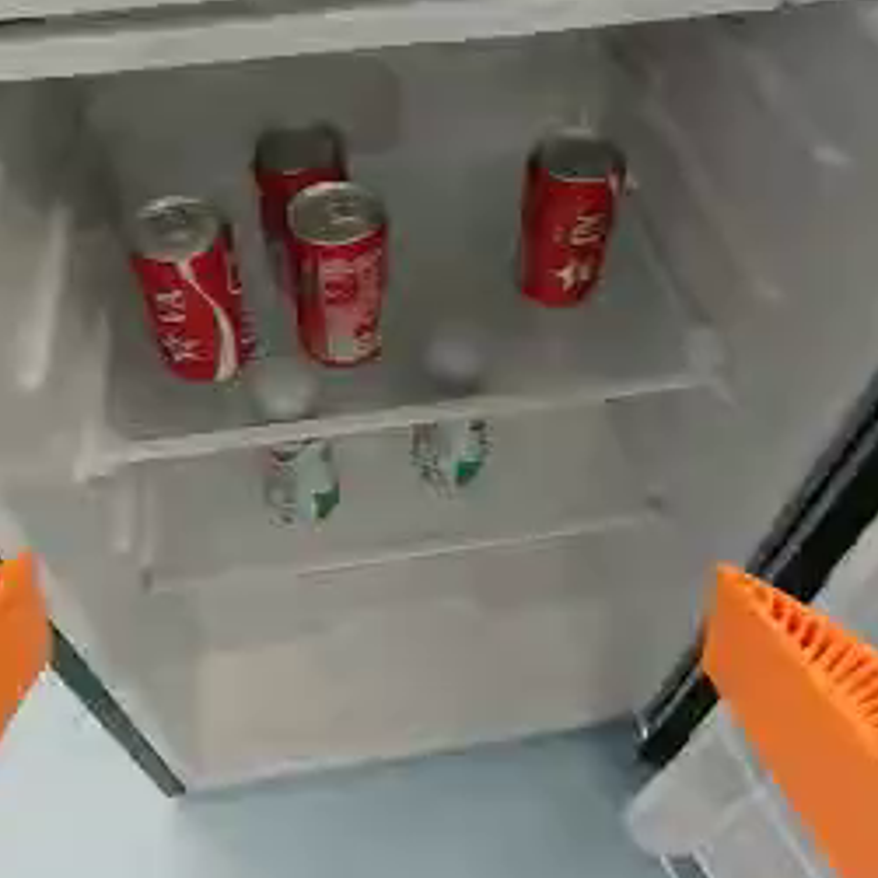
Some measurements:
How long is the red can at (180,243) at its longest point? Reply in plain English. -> 0.108 meters or so.
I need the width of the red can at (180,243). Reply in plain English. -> That'd be about 0.049 meters.
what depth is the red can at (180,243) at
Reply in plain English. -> 0.447 meters or so.
